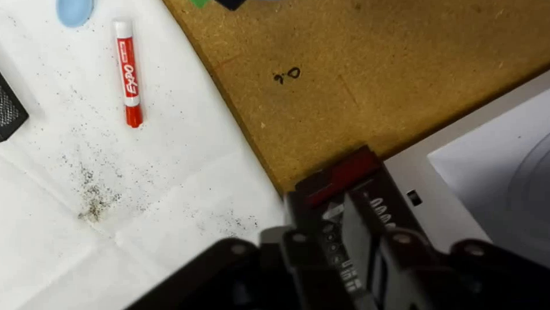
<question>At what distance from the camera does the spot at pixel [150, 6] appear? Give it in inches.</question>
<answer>approx. 16.8 in</answer>
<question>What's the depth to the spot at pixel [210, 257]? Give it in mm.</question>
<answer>approx. 115 mm</answer>
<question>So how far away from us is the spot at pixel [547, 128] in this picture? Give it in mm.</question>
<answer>approx. 475 mm</answer>
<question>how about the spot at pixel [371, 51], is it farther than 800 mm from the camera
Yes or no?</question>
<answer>no</answer>
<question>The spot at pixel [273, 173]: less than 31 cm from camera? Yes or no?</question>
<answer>no</answer>
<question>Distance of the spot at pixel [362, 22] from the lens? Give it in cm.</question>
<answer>approx. 45.5 cm</answer>
